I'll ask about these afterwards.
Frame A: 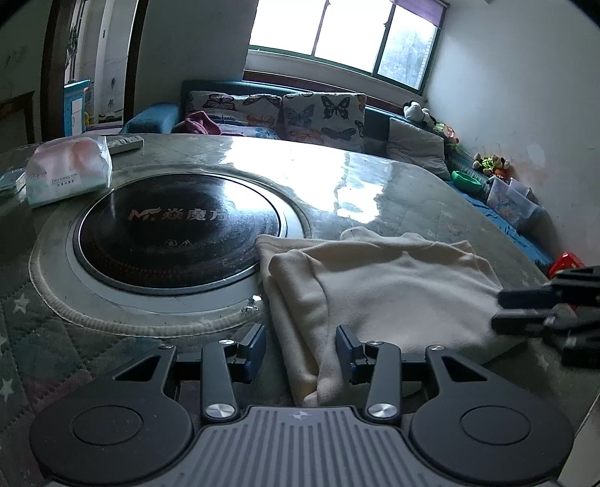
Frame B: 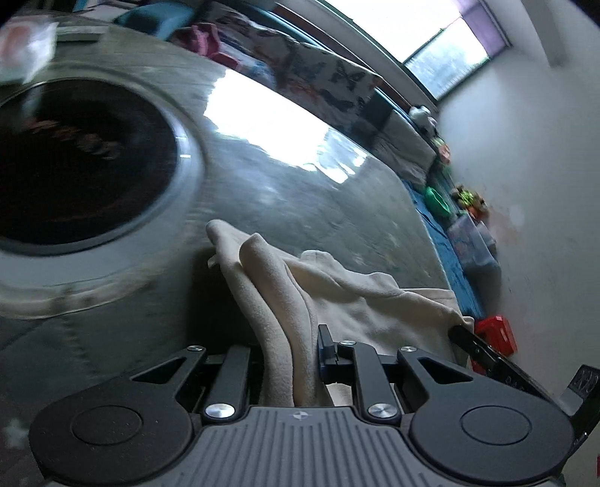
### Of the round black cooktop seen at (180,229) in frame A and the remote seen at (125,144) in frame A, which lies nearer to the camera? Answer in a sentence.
For the round black cooktop seen at (180,229) in frame A versus the remote seen at (125,144) in frame A, closer to the camera is the round black cooktop.

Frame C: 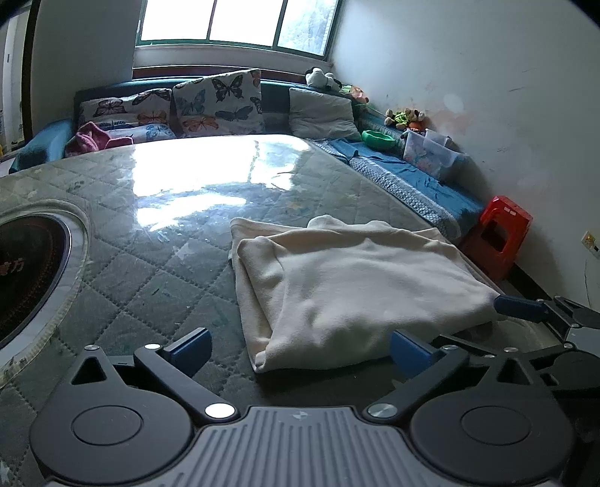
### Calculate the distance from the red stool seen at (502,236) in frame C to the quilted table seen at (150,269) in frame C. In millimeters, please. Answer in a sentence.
The red stool seen at (502,236) in frame C and the quilted table seen at (150,269) in frame C sit about 1883 mm from each other.

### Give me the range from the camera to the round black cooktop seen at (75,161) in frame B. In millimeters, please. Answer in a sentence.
The round black cooktop seen at (75,161) in frame B is at a depth of 158 mm.

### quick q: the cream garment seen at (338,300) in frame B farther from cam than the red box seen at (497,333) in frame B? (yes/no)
no

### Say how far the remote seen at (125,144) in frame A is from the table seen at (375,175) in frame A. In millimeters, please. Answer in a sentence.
The actual distance between the remote seen at (125,144) in frame A and the table seen at (375,175) in frame A is close to 481 mm.

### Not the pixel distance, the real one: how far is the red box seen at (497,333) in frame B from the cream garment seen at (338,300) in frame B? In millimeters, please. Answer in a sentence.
The 3D distance between the red box seen at (497,333) in frame B and the cream garment seen at (338,300) in frame B comes to 1742 mm.

